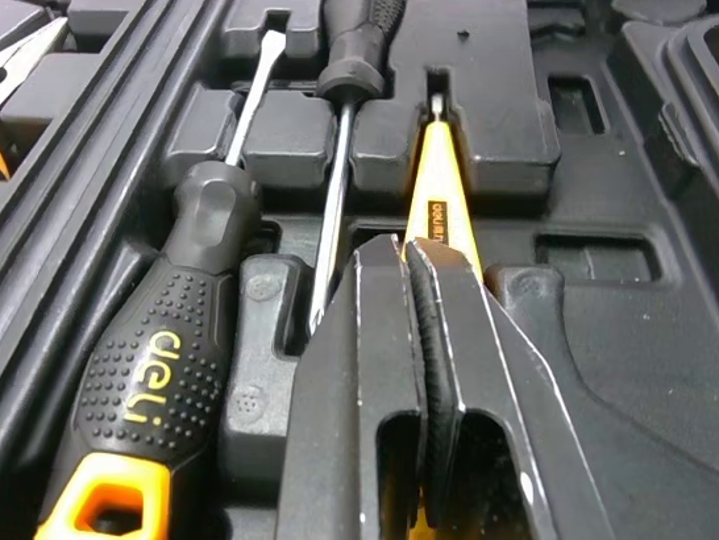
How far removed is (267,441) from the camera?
83 mm

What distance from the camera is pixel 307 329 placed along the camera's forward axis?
4.13 inches

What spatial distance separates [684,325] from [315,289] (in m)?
0.076

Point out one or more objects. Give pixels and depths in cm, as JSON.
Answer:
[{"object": "slim yellow screwdriver", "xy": [440, 186], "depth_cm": 11.9}, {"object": "black-handled screwdriver", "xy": [152, 397], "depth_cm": 8.5}]

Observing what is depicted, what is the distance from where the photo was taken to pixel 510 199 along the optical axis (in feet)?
0.403

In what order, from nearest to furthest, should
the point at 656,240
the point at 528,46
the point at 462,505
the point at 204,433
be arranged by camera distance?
the point at 462,505, the point at 204,433, the point at 656,240, the point at 528,46

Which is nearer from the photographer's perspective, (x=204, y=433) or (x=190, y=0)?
(x=204, y=433)

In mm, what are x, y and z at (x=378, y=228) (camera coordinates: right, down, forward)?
(5, -10, 126)

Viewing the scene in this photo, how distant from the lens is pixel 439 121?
0.453ft

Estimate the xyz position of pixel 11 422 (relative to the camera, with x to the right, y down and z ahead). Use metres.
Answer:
(-0.058, 0.025, 0.087)

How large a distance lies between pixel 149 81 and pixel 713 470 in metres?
0.150

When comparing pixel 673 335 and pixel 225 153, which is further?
pixel 225 153

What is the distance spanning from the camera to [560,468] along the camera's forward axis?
0.054m

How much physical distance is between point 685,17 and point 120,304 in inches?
7.23

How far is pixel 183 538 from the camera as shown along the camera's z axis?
8.2 cm

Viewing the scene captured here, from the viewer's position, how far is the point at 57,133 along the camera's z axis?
0.124 meters

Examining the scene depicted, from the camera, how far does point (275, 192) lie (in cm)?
13.1

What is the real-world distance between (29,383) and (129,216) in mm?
41
